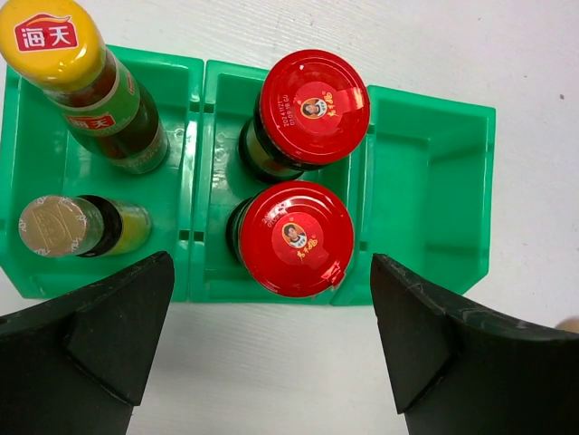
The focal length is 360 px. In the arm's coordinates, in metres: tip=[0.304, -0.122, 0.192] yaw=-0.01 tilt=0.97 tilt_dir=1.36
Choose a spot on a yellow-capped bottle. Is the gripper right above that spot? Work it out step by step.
Yellow-capped bottle: pixel (51, 41)
Where the gripper would land: (251, 256)
Offset right in the picture ≈ -0.081 m
Offset up in the picture ≈ 0.078 m
Picture right, in the arm's axes = (cos(yaw), sin(yaw)) = (cos(-0.01), sin(-0.01)) = (1.000, -0.010)
Picture up, in the arm's axes = (-sin(yaw), cos(yaw)) = (0.010, 1.000)
Move = offset right × picture right + offset up × picture up = -0.081 × (1.000, -0.010) + 0.078 × (0.010, 1.000) = (-0.080, 0.079) m
New position = tip + move = (0.304, -0.122) + (-0.080, 0.079) = (0.224, -0.043) m
Distance to move = √((-0.080)² + 0.079²) = 0.112 m
Lined up (within 0.02 m)? 0.112 ≥ 0.02, so no
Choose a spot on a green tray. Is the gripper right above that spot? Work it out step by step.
Green tray: pixel (412, 186)
Where the gripper would land: (251, 256)
Offset right in the picture ≈ 0.190 m
Offset up in the picture ≈ 0.065 m
Picture right, in the arm's axes = (cos(yaw), sin(yaw)) = (cos(-0.01), sin(-0.01)) = (1.000, -0.010)
Picture up, in the arm's axes = (-sin(yaw), cos(yaw)) = (0.010, 1.000)
Move = offset right × picture right + offset up × picture up = 0.190 × (1.000, -0.010) + 0.065 × (0.010, 1.000) = (0.191, 0.063) m
New position = tip + move = (0.304, -0.122) + (0.191, 0.063) = (0.495, -0.059) m
Distance to move = √(0.191² + 0.063²) = 0.201 m
Lined up (within 0.02 m)? 0.201 ≥ 0.02, so no
